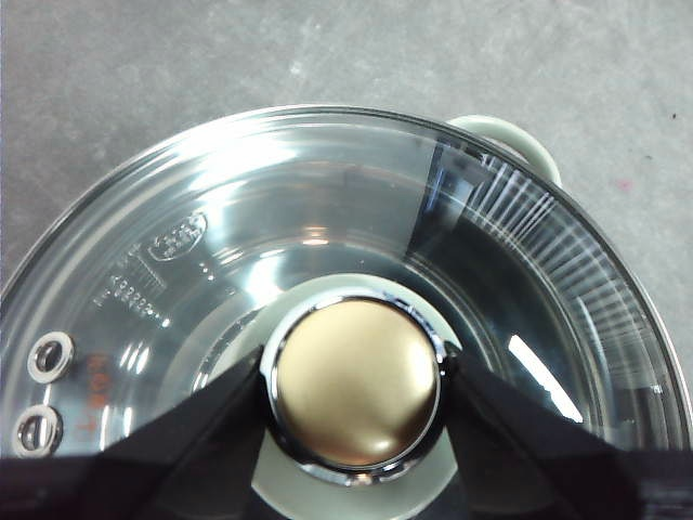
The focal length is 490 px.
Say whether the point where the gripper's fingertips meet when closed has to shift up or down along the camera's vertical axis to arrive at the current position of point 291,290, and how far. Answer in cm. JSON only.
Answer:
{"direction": "up", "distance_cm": 1.8}

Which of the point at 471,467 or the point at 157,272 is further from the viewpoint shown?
the point at 157,272

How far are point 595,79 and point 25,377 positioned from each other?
439mm

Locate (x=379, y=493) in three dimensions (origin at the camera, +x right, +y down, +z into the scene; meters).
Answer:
(0.006, 0.059, 0.125)

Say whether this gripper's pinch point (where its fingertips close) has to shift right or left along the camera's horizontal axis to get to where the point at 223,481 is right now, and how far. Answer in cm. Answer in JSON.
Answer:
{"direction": "left", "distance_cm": 2.4}

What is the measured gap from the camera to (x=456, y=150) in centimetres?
21.7

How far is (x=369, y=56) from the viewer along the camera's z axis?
1.299 feet

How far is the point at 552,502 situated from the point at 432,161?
168mm

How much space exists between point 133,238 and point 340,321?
0.121 meters

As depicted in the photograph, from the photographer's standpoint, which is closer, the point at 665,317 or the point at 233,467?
the point at 233,467

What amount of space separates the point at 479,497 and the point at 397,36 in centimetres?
38.5

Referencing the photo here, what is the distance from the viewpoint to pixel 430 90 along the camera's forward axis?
391 millimetres

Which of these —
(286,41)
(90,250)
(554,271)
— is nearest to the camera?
(90,250)

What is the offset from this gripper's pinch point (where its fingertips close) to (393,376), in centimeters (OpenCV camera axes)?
(0.9, -0.1, -2.4)

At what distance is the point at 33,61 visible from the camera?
36.4cm

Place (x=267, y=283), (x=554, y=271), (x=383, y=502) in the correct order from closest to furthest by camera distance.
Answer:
(x=383, y=502)
(x=554, y=271)
(x=267, y=283)

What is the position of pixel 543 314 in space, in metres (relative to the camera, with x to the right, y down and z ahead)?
(0.081, 0.023, 0.213)

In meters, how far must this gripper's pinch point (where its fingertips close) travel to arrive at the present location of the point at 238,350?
0.035

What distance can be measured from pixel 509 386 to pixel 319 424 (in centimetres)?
4.1

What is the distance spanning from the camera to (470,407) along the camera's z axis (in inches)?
3.97

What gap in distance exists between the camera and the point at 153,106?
1.180ft

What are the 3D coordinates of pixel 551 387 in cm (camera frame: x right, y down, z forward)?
(8.5, 5.5, 21.3)

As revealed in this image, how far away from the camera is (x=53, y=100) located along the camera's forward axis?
13.93 inches

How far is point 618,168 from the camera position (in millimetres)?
383

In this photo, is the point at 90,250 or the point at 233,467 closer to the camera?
the point at 233,467

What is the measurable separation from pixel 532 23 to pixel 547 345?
328mm

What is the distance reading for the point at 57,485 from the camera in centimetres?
5.3
